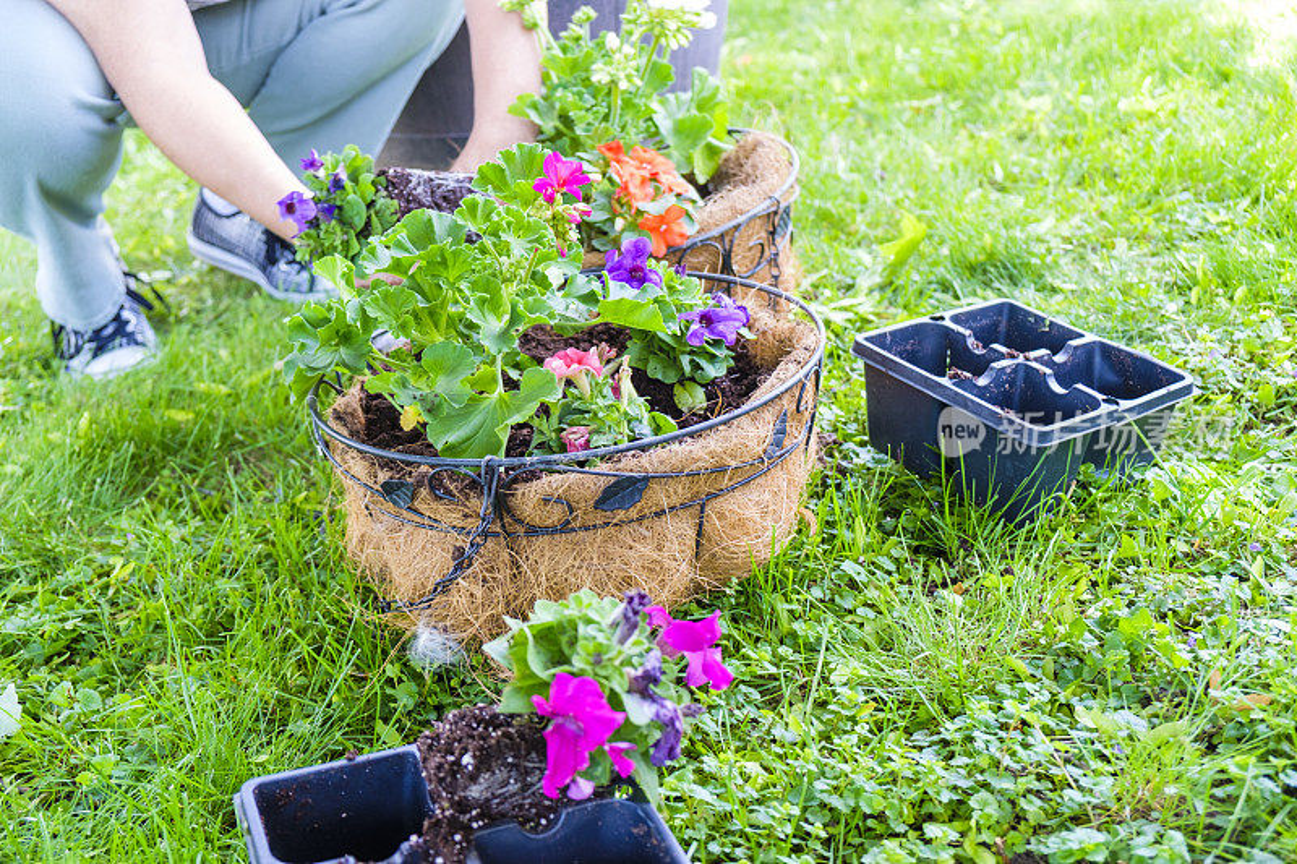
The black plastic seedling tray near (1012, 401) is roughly 15.1 cm across.
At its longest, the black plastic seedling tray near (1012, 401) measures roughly 21.9 cm.
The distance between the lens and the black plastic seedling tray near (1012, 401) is 124.4 cm.
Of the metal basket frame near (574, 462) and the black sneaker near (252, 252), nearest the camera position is the metal basket frame.
